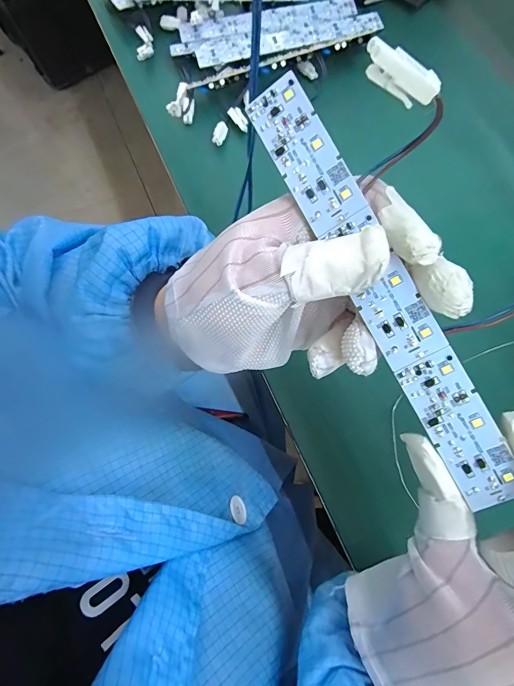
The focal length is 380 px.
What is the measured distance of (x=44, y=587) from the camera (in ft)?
0.524

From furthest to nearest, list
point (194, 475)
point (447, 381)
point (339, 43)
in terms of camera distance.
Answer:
point (339, 43)
point (194, 475)
point (447, 381)

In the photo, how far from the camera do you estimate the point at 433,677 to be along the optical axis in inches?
5.74

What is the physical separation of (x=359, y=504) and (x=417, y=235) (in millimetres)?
204

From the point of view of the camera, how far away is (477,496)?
15.1cm

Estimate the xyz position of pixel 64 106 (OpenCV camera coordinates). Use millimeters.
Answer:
(-730, -900, 1504)

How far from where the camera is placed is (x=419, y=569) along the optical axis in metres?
0.156

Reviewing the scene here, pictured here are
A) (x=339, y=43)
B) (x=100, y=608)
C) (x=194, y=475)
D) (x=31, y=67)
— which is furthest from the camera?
(x=31, y=67)

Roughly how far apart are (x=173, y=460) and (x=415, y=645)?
159mm

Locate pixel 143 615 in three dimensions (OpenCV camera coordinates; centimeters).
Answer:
(-5.3, 12.9, 18.3)

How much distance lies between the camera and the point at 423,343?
0.500 feet

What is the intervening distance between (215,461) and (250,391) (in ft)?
0.608

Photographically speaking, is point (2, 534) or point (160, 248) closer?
point (2, 534)

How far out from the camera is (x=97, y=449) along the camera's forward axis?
0.721 ft

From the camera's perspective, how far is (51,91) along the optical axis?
5.042 ft

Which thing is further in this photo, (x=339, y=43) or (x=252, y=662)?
(x=339, y=43)

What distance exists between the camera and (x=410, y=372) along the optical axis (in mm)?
155

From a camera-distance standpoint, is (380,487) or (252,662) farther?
(380,487)

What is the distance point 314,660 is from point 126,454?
143 millimetres

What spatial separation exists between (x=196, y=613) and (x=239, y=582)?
36 mm

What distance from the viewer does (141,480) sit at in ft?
0.758

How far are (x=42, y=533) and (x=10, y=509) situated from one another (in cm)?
1.8

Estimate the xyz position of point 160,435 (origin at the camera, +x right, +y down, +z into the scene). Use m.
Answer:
(-0.061, 0.059, 0.247)
